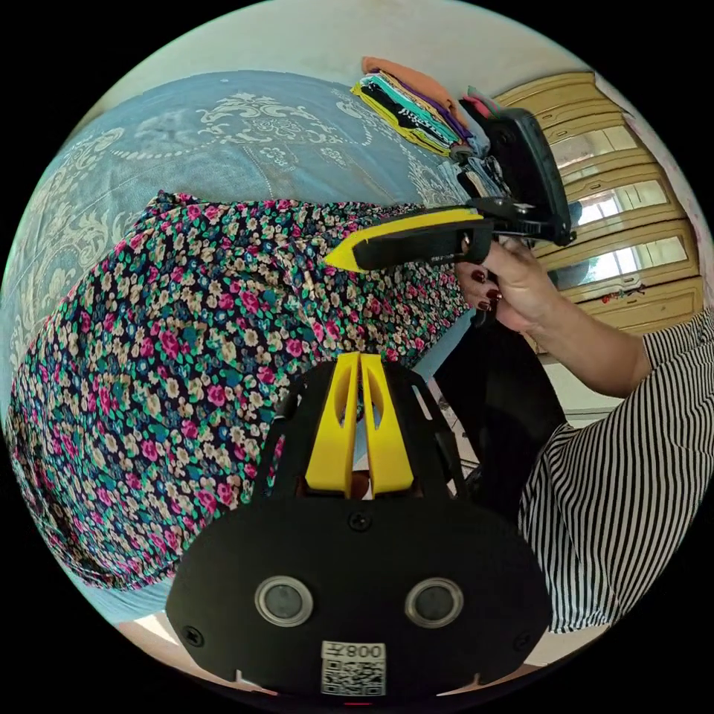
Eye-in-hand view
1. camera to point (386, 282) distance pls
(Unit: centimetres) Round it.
24 centimetres.
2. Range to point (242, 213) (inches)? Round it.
6 inches.
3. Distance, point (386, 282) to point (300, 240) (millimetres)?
109 millimetres.
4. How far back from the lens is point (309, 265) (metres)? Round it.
0.18 metres.
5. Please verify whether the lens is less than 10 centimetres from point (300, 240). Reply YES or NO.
NO.
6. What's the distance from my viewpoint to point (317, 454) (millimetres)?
70 millimetres.
